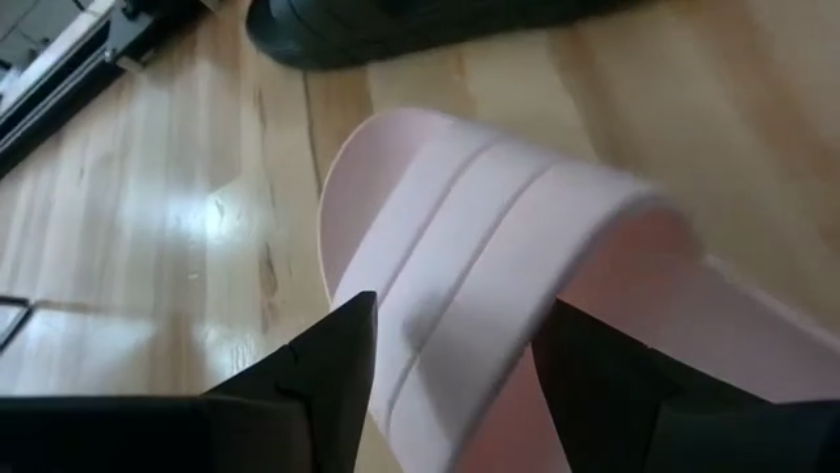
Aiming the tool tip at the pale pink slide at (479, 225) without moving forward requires 0.4 cm to the right and 2.2 cm up.
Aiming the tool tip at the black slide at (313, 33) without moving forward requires 6.6 cm to the left and 8.1 cm up.
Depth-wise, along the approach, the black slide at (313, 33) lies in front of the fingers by 14.0 cm.
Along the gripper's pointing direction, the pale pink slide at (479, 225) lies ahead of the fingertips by 0.6 cm.
